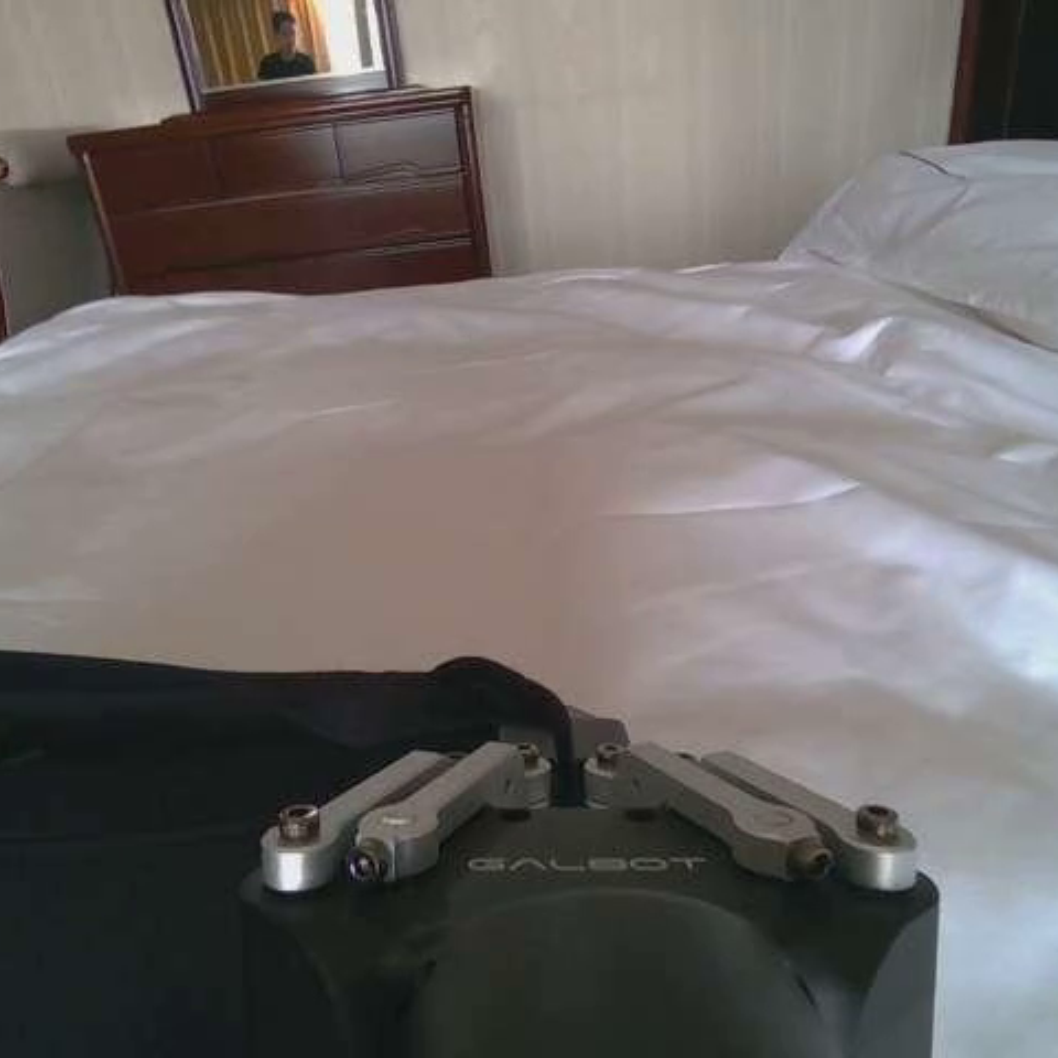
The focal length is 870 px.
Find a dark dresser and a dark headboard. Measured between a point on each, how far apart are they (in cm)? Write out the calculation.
Dark dresser: at (344, 192), depth ≈ 252.9 cm
Dark headboard: at (1021, 87), depth ≈ 264.2 cm
Offset in the image plane ≈ 209.9 cm
Depth offset = 264.2 - 252.9 = 11.3 cm
Total distance = sqrt(offset in the image plane^2 + depth offset^2) = sqrt(209.9^2 + 11.3^2) = 210.2 cm
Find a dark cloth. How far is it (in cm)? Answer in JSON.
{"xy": [276, 67], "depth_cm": 277.7}
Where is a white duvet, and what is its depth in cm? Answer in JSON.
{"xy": [785, 516], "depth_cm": 44.3}
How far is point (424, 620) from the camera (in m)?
0.410
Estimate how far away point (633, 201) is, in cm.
299.2
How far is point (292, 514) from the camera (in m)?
0.534
